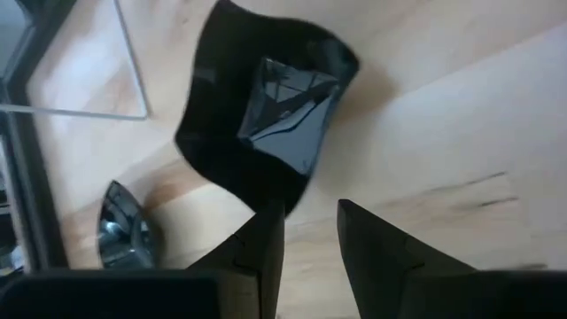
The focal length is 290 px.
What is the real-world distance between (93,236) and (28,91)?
0.238m

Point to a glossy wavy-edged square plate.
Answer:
[265,105]

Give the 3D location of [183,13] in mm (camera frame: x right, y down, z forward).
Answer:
(-71, -109, 209)

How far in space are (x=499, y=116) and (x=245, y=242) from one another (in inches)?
4.41

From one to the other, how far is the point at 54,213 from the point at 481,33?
0.472 m

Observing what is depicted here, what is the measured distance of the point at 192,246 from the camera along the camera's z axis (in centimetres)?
22.3

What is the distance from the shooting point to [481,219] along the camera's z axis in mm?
119

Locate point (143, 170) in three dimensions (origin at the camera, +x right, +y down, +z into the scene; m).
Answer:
(-0.123, 0.009, 0.253)

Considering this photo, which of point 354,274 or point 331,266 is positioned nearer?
point 354,274

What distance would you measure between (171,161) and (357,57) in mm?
166

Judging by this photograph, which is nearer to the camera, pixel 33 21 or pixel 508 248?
pixel 508 248

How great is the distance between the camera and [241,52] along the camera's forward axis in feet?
0.486

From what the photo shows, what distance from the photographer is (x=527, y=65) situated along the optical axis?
0.107 m

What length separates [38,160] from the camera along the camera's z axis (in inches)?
14.96

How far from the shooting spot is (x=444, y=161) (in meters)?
0.125

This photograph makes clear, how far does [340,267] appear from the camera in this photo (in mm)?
156

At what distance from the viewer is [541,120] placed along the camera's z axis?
0.348ft

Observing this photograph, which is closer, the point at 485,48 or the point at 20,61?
the point at 485,48
